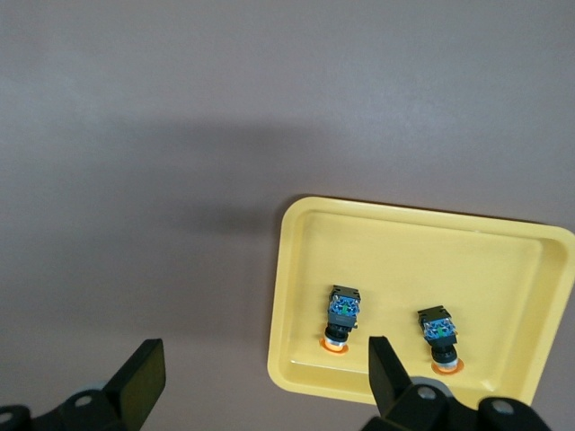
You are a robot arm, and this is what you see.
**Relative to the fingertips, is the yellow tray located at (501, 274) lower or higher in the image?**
Higher.

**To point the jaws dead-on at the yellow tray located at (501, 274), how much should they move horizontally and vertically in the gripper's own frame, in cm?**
27 cm to the right and 4 cm down.

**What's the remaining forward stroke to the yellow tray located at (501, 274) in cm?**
25 cm.

